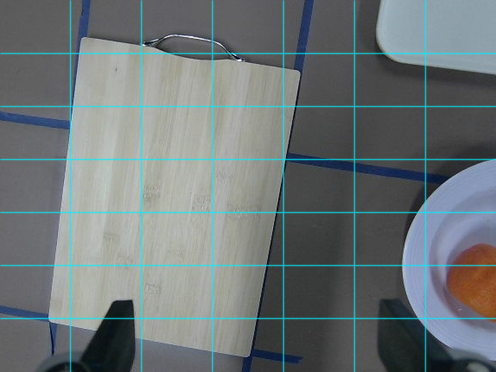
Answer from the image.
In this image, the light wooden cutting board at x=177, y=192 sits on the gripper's left.
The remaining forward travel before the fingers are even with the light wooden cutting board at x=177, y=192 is 0.30 m.
